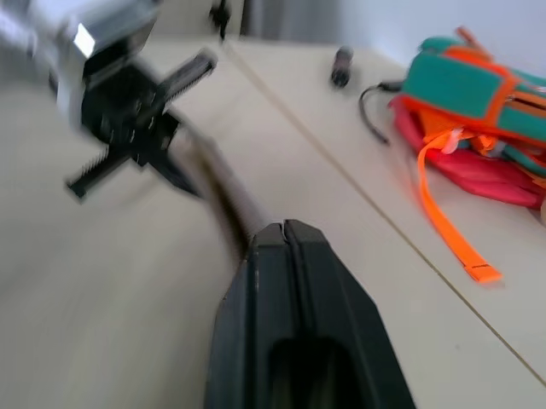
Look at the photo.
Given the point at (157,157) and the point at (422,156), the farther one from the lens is the point at (422,156).
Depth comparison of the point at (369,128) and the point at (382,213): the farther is the point at (369,128).
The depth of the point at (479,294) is twenty-eight centimetres.
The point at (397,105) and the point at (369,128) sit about five centimetres from each other.
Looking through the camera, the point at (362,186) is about thirty-eight centimetres away.
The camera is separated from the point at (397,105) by fifty centimetres.
